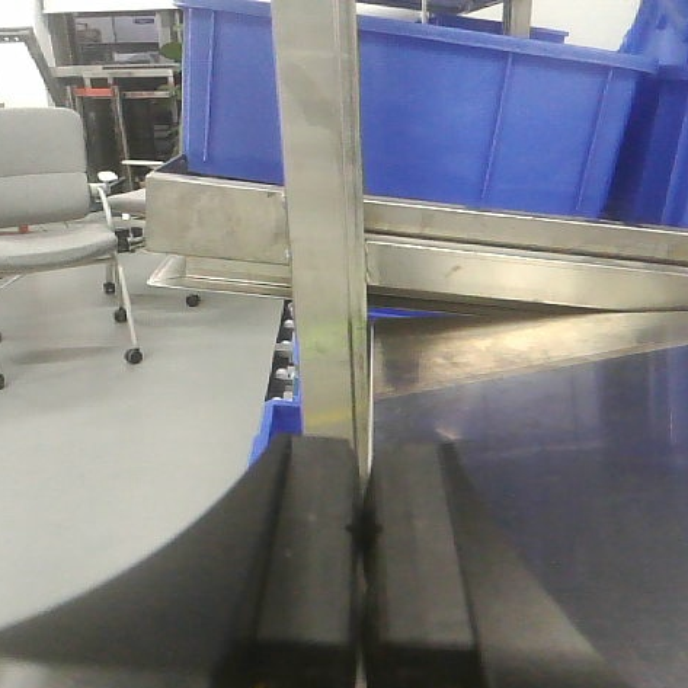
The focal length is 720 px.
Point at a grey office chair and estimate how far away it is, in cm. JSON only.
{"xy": [37, 205], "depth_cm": 263.6}
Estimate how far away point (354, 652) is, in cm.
7.6
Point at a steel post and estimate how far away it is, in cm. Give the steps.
Position in the image: (320, 217)
Edge pixels: (290, 246), (364, 241)
Size in the image = √((364 - 290)² + (246 - 241)²) = 74 px
Physical size ≈ 5.9 cm
Distance from the camera = focal length × physical size / size in the image = 720 × 5.9 / 74 = 57.4 cm
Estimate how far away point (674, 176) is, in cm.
69.2
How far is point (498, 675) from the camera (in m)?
0.063
